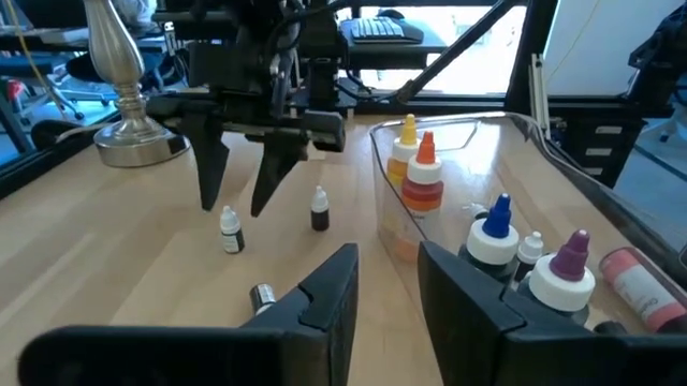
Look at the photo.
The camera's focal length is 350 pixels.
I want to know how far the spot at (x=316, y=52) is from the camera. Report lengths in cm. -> 60.2 centimetres
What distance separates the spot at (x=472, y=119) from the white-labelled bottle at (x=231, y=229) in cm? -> 50.1 centimetres
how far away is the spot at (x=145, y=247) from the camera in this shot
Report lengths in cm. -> 34.8 centimetres
